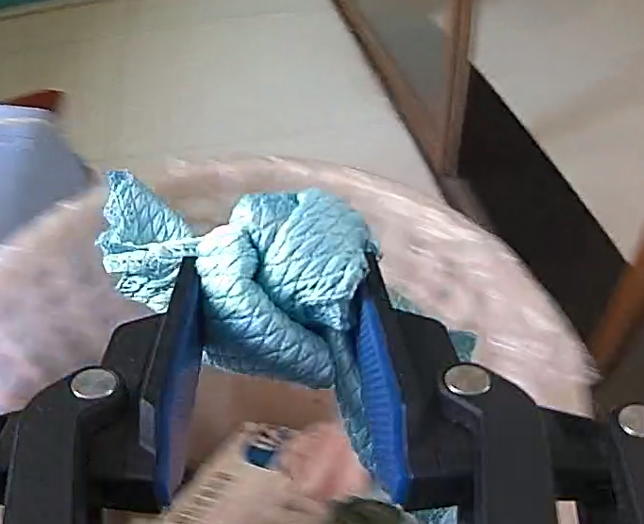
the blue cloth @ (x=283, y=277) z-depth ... 0.109 metres
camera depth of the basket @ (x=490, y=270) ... 0.269 metres
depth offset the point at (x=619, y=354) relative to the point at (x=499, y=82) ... -0.671 metres
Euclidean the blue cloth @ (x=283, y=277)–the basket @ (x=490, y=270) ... 0.181 metres
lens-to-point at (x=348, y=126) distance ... 1.168 metres
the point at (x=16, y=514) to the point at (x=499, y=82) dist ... 1.368 metres
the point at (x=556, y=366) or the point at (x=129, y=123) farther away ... the point at (x=129, y=123)
